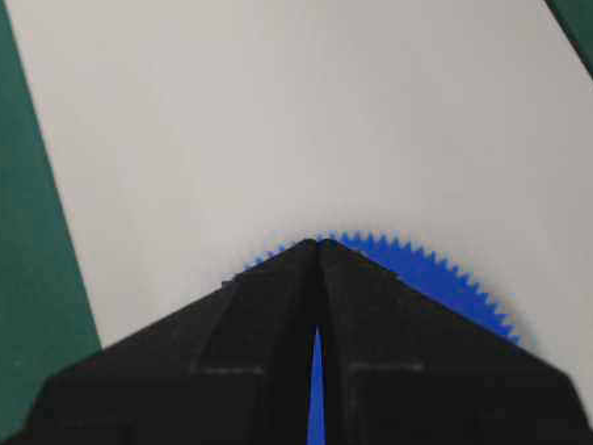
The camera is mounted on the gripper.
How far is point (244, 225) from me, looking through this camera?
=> 34.6cm
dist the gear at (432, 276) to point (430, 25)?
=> 12.4cm
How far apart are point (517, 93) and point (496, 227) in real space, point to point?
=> 6.6cm
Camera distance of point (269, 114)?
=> 36.8cm
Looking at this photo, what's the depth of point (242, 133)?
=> 36.5cm
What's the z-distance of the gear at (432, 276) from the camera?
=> 32.7cm
